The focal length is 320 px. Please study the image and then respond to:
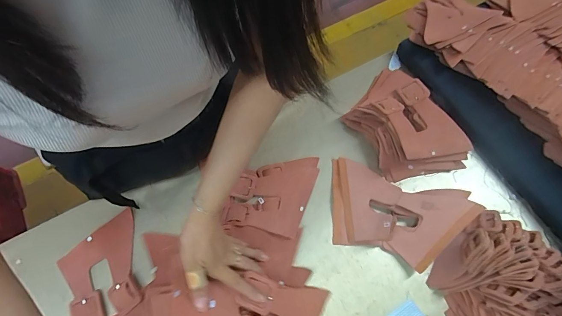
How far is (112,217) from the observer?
1.891 feet

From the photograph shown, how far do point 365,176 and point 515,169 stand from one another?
0.916 feet

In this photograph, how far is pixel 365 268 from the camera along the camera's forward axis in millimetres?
548

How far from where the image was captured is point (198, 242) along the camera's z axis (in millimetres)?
406

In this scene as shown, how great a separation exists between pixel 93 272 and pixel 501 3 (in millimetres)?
975

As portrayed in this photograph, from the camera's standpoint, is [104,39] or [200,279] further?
[200,279]

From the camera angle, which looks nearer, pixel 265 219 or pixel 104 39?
pixel 104 39

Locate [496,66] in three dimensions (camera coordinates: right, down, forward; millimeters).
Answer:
(411, -174, 614)

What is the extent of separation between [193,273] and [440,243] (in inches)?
14.90

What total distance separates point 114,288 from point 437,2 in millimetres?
841

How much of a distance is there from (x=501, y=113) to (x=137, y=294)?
0.727 m

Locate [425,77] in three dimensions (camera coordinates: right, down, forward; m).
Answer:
(0.293, -0.163, 0.651)

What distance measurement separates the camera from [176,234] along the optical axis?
1.875ft

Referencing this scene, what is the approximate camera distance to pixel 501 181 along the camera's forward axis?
603 mm

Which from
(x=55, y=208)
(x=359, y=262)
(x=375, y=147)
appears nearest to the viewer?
(x=359, y=262)

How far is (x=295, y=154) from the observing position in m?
0.637

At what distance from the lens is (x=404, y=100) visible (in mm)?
596

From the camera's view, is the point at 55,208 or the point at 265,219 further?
the point at 55,208

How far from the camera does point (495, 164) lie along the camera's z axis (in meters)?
0.609

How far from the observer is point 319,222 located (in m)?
0.584

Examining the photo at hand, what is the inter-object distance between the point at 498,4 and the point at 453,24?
0.158 metres

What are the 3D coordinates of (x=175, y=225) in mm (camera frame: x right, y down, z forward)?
(-190, 122, 577)

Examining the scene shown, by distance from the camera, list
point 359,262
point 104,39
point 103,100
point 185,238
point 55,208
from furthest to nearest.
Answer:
point 55,208
point 359,262
point 185,238
point 103,100
point 104,39
